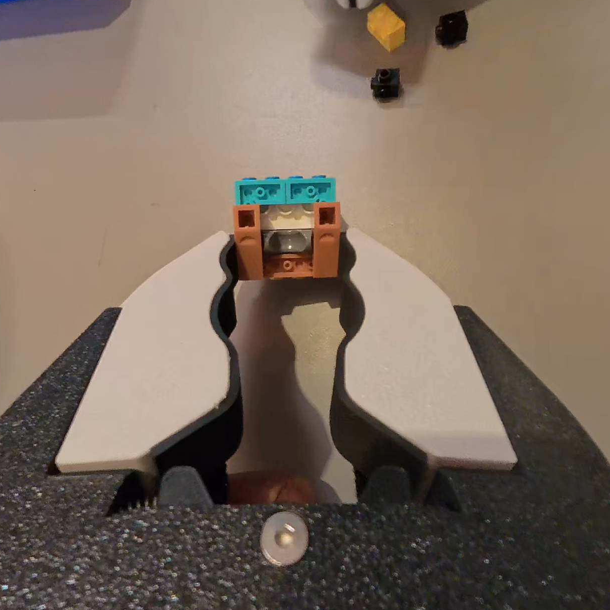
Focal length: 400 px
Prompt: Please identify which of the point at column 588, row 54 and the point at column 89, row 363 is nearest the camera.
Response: the point at column 89, row 363

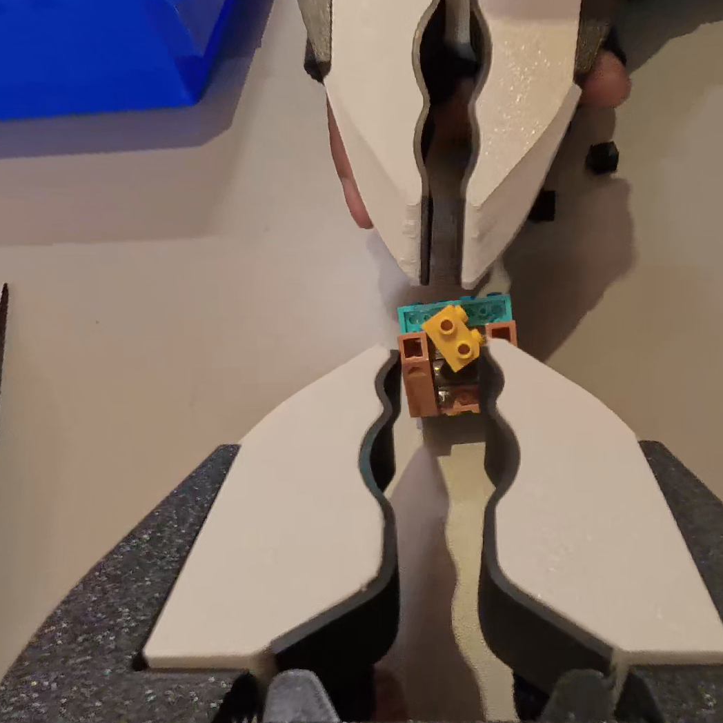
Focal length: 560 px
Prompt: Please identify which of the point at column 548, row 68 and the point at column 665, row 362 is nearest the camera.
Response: the point at column 548, row 68

